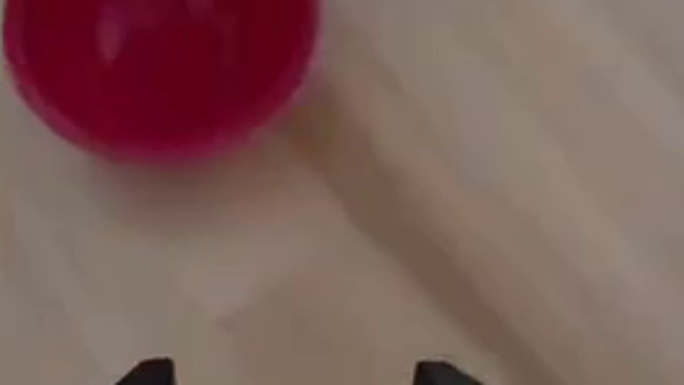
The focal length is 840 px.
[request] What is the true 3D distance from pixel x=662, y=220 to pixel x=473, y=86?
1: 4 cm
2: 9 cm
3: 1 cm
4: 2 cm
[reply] 2: 9 cm
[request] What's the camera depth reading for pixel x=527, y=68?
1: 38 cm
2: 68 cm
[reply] 1: 38 cm
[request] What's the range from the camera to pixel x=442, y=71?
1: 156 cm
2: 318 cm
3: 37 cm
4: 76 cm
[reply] 3: 37 cm
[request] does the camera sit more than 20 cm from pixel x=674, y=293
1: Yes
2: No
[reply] 1: Yes
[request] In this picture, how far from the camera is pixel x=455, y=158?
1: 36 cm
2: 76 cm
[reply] 1: 36 cm
